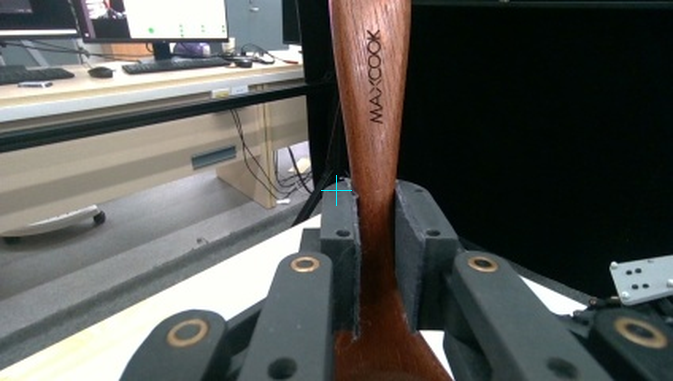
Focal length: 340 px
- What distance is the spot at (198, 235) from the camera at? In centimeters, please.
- 161.3 cm.
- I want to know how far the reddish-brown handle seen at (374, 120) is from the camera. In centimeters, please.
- 9.2 cm.
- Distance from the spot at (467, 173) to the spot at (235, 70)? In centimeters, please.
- 102.4 cm.
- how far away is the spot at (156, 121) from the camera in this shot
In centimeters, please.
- 100.0 cm.
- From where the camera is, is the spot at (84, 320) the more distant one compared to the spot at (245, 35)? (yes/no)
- No.
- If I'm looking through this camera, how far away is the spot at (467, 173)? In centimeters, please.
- 107.9 cm.
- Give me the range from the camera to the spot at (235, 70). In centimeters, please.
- 145.4 cm.
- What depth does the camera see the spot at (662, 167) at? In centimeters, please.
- 75.8 cm.
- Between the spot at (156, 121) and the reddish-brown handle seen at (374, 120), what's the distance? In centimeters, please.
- 106.8 cm.
